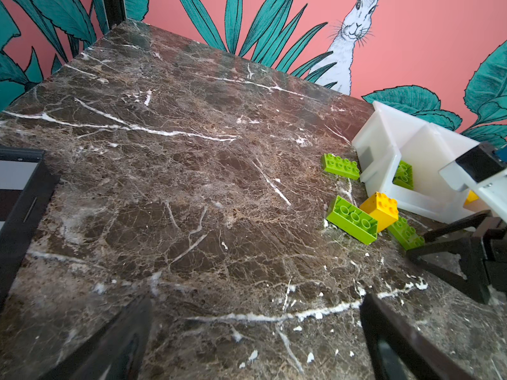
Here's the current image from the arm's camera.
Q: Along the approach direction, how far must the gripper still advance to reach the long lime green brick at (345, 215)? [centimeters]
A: 17.4
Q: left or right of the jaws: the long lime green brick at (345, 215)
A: right
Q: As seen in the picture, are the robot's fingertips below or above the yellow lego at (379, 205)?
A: below
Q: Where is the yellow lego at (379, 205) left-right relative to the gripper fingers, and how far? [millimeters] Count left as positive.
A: -174
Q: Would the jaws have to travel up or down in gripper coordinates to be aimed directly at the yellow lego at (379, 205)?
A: down
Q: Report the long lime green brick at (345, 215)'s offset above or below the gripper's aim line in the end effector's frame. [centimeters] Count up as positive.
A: -7.7
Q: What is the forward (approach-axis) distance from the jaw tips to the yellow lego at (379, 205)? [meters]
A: 0.184
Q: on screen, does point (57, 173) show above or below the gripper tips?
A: above
